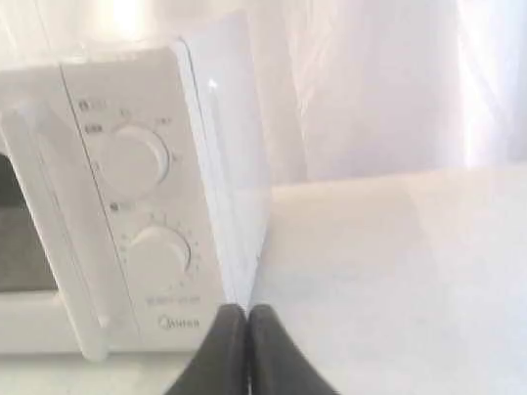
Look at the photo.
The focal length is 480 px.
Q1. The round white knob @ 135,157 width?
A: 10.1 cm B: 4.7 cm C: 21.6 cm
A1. B

